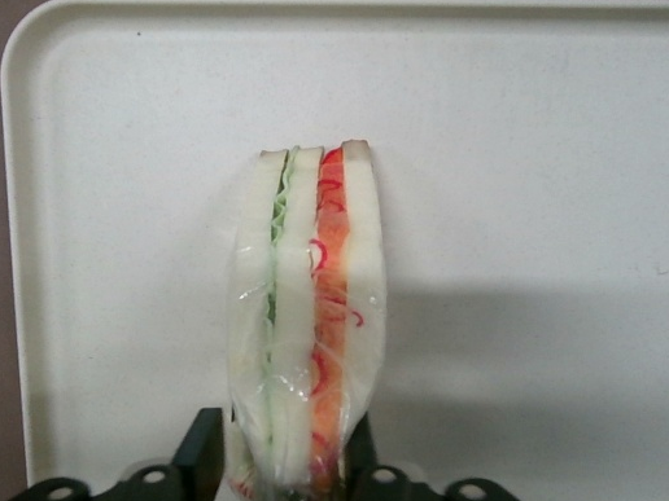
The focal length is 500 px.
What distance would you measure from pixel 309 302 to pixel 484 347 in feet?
0.359

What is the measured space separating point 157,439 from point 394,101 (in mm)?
183

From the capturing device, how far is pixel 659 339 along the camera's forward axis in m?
0.220

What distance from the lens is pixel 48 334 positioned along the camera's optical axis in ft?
0.725

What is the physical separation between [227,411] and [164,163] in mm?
112

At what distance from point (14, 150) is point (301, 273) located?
0.154 meters

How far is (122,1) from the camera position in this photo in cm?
20.7

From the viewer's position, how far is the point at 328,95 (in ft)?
0.698

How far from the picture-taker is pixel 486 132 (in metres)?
0.214

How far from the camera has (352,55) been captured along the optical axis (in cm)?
21.2

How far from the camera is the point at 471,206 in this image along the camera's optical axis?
21.6 cm

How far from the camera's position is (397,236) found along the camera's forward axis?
21.7 centimetres

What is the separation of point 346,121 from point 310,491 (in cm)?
14.6

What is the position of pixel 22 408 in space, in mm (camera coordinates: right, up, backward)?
(-145, -73, -225)

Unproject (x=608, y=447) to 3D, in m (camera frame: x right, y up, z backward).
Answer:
(0.123, -0.089, -0.224)

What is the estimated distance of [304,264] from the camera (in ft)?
0.487

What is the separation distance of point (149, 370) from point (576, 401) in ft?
0.627

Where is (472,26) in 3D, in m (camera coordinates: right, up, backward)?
(0.057, 0.092, -0.211)
